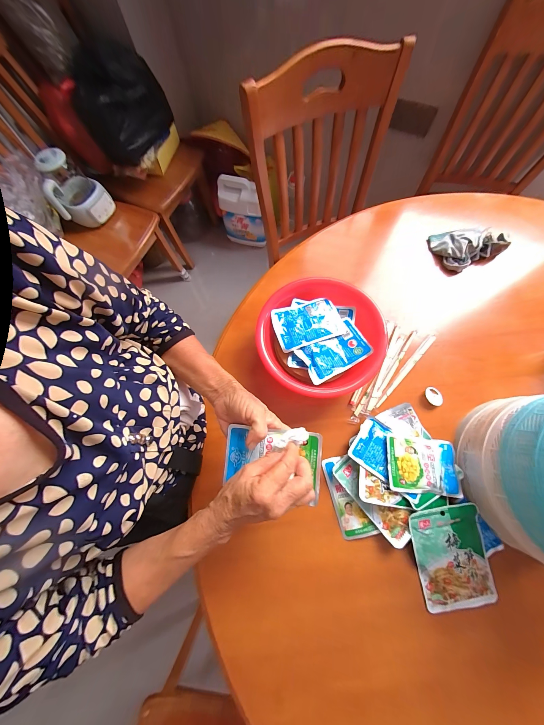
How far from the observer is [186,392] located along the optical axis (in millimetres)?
380

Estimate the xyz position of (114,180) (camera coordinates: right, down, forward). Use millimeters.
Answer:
(-686, -792, 1044)

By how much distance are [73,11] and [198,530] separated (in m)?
1.656

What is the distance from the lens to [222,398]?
0.331 meters

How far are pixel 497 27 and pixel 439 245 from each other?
720mm

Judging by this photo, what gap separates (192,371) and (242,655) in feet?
1.409

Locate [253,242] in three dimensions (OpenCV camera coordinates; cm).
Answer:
(-10.9, -72.2, 144.7)

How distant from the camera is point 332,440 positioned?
0.450 meters

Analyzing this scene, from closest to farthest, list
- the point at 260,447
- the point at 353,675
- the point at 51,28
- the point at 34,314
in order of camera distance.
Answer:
the point at 34,314, the point at 260,447, the point at 353,675, the point at 51,28

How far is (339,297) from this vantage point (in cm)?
47.3

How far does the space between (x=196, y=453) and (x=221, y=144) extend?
4.689ft

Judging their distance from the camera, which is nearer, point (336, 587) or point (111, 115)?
point (336, 587)

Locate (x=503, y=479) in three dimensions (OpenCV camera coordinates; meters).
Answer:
(0.323, 0.164, 0.334)

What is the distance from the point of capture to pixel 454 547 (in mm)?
378

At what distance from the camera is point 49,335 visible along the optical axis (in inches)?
7.95

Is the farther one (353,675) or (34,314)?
(353,675)

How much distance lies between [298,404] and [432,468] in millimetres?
250

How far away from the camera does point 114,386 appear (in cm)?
24.9

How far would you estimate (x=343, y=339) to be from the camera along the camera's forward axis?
457mm

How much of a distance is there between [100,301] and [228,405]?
18.3 cm

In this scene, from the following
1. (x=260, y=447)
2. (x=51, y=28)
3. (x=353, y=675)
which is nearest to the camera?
(x=260, y=447)

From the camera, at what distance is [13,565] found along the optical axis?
0.562ft

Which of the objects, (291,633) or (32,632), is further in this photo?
(291,633)
